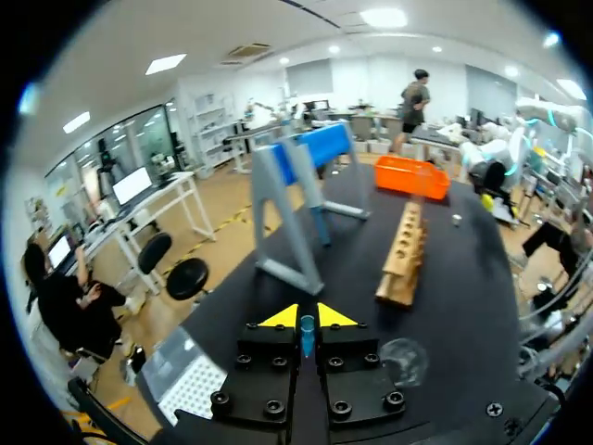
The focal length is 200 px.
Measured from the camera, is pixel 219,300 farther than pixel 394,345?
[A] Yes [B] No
A
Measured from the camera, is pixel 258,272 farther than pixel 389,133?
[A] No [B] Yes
A
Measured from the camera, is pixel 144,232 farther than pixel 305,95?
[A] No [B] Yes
A
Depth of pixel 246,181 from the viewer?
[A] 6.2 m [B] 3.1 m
B
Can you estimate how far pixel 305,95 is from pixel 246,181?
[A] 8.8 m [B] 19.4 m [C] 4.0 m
C
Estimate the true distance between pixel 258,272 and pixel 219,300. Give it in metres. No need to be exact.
0.1 m
